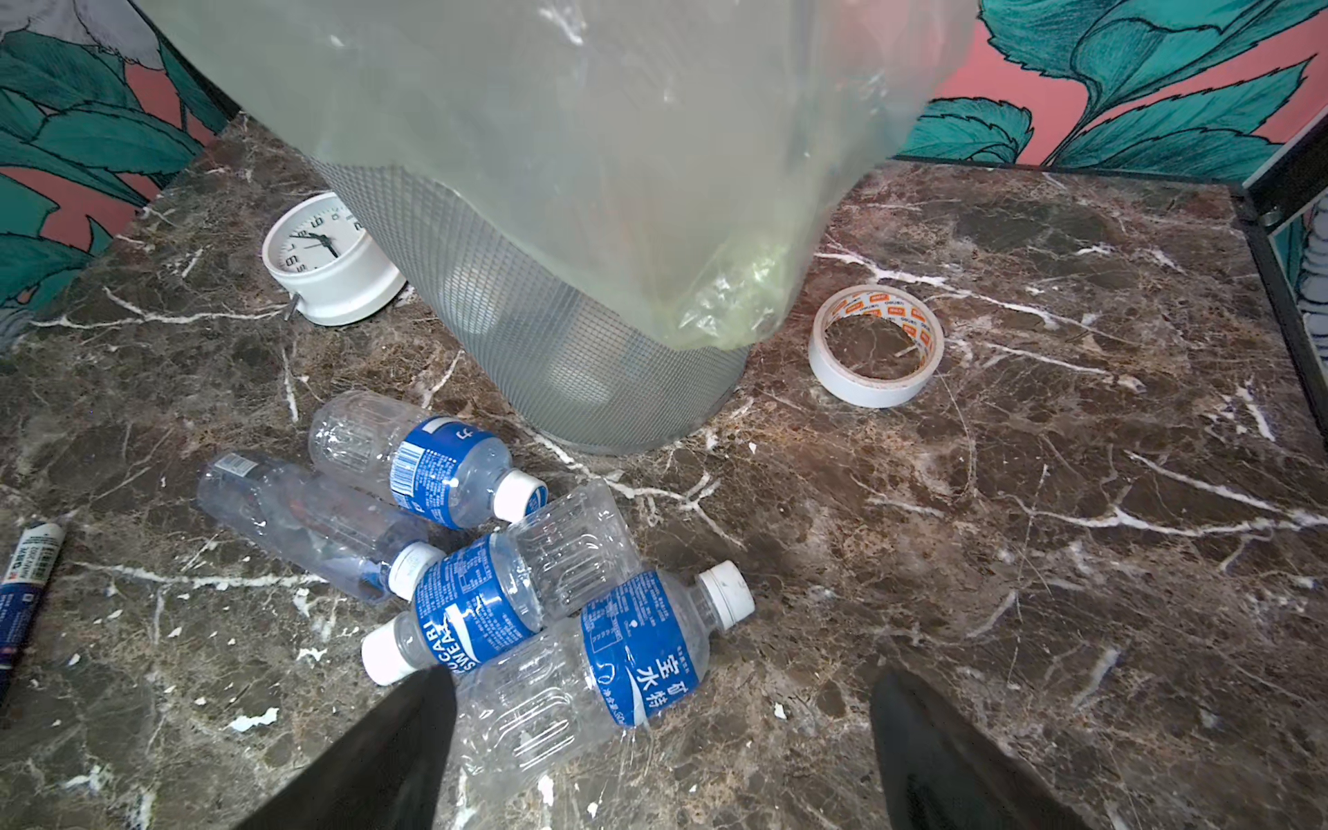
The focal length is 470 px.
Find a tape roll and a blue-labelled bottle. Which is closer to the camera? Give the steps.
Tape roll: pixel (887, 303), depth ≈ 36.9 cm
Blue-labelled bottle: pixel (412, 456), depth ≈ 29.3 cm
Compare the depths: 29.3 < 36.9
Closer to the camera: blue-labelled bottle
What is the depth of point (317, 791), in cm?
6.4
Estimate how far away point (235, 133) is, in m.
0.61
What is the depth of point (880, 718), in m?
0.09
